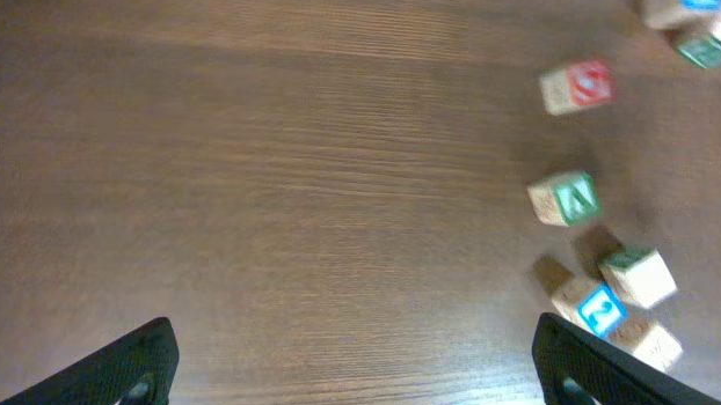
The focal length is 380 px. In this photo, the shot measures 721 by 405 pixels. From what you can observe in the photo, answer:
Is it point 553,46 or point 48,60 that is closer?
point 48,60

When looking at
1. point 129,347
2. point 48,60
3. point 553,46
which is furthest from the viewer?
point 553,46

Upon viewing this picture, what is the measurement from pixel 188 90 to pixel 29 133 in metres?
0.11

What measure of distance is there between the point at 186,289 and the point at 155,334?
0.654 feet

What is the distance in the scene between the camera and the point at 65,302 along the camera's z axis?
258mm

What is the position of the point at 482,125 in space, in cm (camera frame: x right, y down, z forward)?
(9.4, -6.0, 29.1)

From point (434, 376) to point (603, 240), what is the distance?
0.17 meters

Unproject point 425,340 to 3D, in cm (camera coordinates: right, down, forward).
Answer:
(5.0, 10.6, 28.7)

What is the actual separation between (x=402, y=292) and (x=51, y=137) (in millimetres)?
272

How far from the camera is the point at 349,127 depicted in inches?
11.00

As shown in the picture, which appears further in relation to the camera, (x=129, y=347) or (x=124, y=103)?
(x=124, y=103)

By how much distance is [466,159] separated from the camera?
29.0cm

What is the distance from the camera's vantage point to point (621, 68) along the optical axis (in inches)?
11.99

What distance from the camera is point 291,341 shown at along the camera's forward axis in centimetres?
27.6

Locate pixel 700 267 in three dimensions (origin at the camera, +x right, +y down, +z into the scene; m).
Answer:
(0.284, 0.055, 0.313)

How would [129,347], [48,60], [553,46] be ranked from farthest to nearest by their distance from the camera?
[553,46]
[48,60]
[129,347]

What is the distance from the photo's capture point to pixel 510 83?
0.963 feet

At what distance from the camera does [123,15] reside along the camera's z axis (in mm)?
261

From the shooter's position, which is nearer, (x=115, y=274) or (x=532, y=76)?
(x=115, y=274)

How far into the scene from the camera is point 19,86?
25.4 cm

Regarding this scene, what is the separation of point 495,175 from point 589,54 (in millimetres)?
126

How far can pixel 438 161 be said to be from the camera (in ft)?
0.94

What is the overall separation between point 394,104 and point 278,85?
0.09 meters
